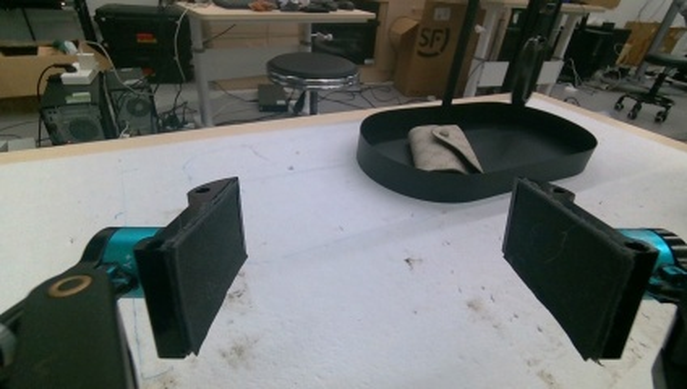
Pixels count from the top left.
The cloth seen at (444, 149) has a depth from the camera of 34.3 cm.
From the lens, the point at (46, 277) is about 21.3 cm away.
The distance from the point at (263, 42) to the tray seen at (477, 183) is 204.9 cm.
